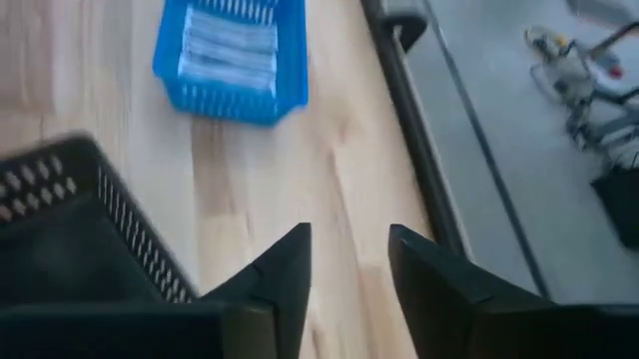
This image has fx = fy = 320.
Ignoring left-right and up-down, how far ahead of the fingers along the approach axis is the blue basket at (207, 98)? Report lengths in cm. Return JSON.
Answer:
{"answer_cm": 16.3}
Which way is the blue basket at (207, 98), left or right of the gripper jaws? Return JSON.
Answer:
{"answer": "left"}
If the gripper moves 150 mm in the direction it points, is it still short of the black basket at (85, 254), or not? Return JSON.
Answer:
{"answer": false}
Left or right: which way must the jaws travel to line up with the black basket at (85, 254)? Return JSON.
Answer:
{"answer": "left"}
